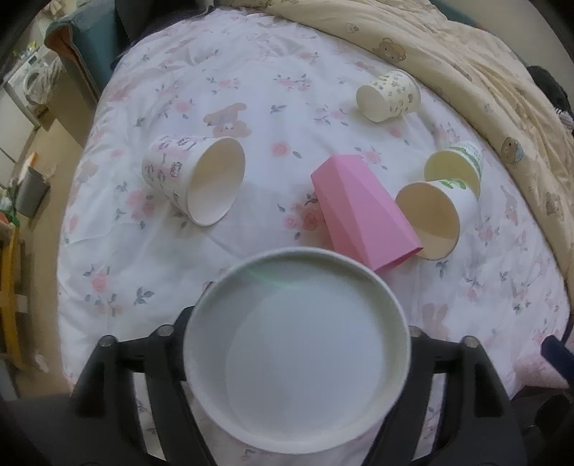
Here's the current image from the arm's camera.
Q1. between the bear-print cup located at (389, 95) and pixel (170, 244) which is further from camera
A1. bear-print cup located at (389, 95)

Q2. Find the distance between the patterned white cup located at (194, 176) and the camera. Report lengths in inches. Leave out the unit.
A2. 5.3

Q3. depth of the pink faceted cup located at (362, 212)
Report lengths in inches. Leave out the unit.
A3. 5.7

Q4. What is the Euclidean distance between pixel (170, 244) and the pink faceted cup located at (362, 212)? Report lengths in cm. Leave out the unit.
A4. 15.9

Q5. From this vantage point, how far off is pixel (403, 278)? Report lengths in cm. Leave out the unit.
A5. 18.3

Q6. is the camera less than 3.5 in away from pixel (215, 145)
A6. No

